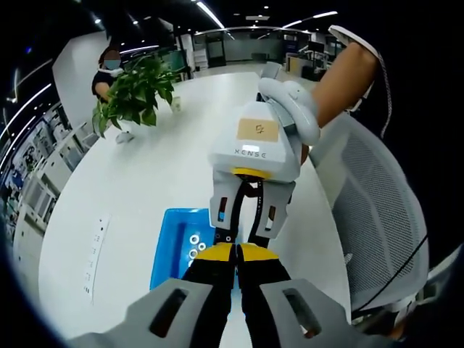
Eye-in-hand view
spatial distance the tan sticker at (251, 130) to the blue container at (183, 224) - 26.8 centimeters
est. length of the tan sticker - 2.4 centimeters
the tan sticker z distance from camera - 9.1 centimeters
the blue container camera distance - 29.4 centimeters
